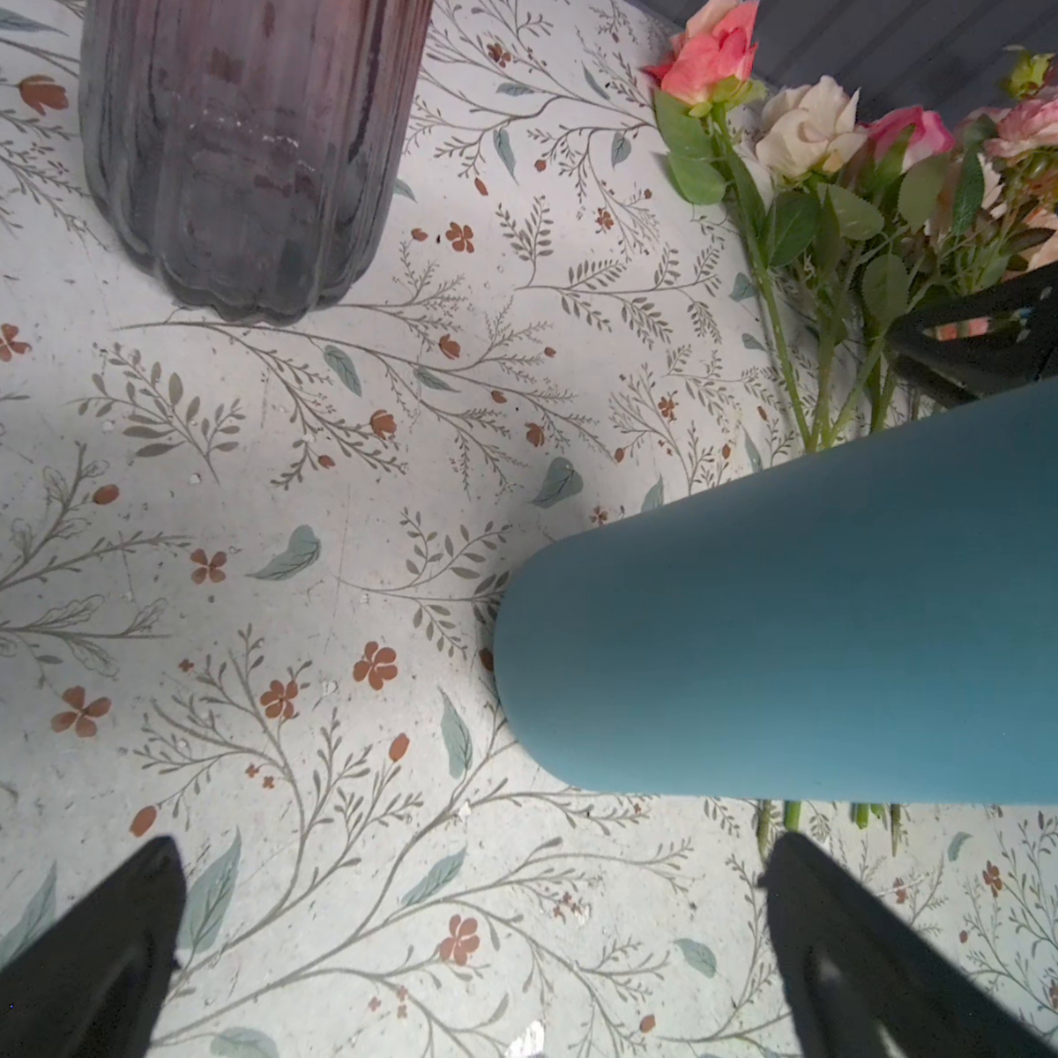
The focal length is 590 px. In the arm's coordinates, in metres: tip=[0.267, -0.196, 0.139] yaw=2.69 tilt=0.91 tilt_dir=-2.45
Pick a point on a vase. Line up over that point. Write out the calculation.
Vase: pixel (241, 104)
Where the gripper would land: (300, 805)
Offset right in the image ≈ -0.050 m
Offset up in the image ≈ 0.165 m
Image right, in the arm's axes = (cos(yaw), sin(yaw)) = (cos(2.69), sin(2.69)) = (-0.900, 0.436)
Image up, in the arm's axes = (-sin(yaw), cos(yaw)) = (-0.436, -0.900)
Move = offset right × image right + offset up × image up = -0.050 × (-0.900, 0.436) + 0.165 × (-0.436, -0.900) = (-0.027, -0.170) m
Target = tip + move = (0.267, -0.196) + (-0.027, -0.170) = (0.240, -0.366) m
Distance to move = √((-0.027)² + (-0.170)²) = 0.172 m
Lined up already (within 0.02 m)? 0.172 ≥ 0.02, so no
